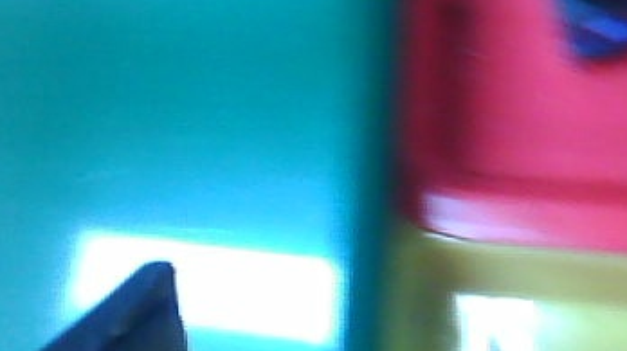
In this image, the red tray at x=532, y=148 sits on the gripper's right.
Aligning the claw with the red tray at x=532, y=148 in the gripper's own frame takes 3.4 cm to the right and 5.0 cm down.
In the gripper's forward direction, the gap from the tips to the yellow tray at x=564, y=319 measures 12.9 cm.
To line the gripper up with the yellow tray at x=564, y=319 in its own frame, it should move 4.2 cm to the right and 9.2 cm down.
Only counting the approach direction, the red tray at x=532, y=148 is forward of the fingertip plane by 16.0 cm.
